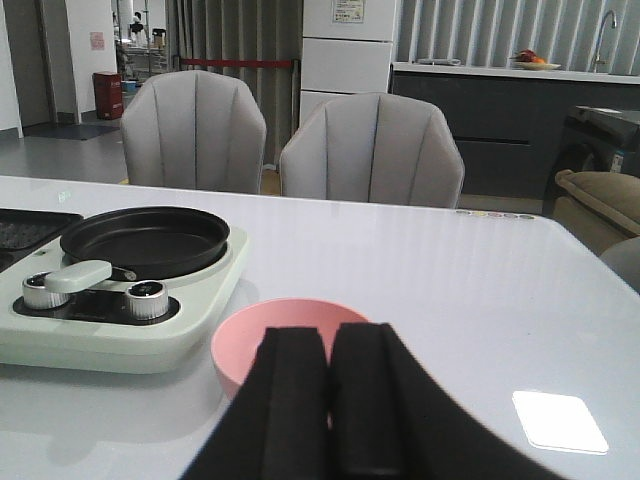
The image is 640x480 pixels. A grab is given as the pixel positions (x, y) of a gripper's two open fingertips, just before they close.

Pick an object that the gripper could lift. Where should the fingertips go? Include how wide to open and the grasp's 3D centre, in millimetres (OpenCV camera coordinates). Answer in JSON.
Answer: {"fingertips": [[109, 310], [182, 301]], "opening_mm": 55, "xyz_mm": [-138, 63, 399]}

